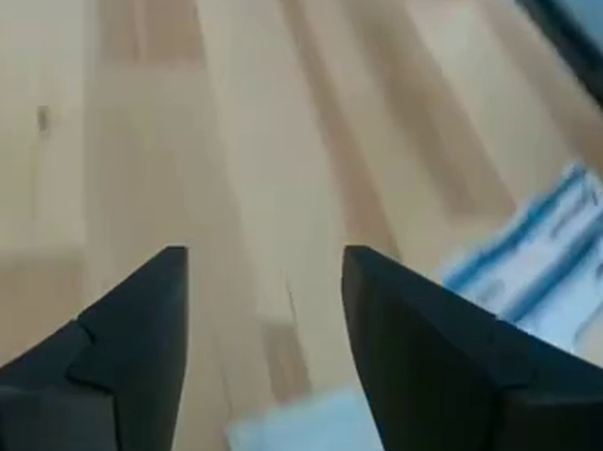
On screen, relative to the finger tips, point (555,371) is lower.
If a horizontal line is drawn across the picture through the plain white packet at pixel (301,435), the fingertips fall above it.
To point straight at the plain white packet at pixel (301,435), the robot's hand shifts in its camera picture down.
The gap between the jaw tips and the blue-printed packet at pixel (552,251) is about 4.4 inches.
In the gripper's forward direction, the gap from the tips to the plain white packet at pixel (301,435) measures 0.4 inches.
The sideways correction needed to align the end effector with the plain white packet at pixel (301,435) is 0.4 inches right.
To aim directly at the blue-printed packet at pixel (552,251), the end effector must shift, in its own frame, down.
